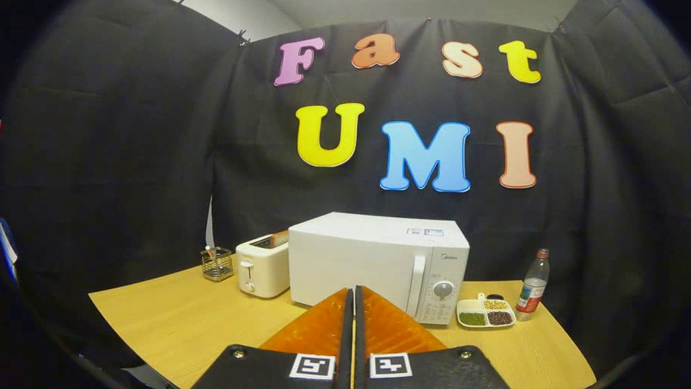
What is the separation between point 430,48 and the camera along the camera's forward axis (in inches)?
35.60

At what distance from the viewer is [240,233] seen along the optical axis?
115.8 cm

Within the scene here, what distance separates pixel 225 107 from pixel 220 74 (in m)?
0.226

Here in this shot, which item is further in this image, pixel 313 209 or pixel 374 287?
pixel 313 209

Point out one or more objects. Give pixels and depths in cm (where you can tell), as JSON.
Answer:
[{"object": "small wire basket", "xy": [216, 264]}, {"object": "microwave", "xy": [376, 263], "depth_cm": 50.4}, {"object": "toaster", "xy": [261, 267], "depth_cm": 60.2}, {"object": "wooden table", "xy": [184, 321], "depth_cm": 42.6}, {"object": "divided plate", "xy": [486, 313], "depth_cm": 48.1}, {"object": "round dial", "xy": [442, 290], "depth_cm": 44.9}]

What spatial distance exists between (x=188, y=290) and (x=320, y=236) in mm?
486

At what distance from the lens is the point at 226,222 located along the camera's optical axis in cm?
116.9

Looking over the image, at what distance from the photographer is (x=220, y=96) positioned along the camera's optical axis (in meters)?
1.131

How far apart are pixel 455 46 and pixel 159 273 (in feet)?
6.024

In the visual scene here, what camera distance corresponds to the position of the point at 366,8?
65.95 inches

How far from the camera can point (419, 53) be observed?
922 millimetres

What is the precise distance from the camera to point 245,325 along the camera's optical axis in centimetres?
47.0

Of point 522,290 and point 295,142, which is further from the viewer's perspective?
point 295,142

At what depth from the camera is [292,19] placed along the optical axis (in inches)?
75.07

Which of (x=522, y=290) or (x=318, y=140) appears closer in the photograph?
(x=522, y=290)

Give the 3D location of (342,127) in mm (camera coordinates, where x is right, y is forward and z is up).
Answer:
(-17, 1031, 326)

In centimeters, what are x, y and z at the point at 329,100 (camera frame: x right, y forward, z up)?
(-7.9, 105.7, 48.8)

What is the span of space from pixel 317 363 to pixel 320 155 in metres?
1.031
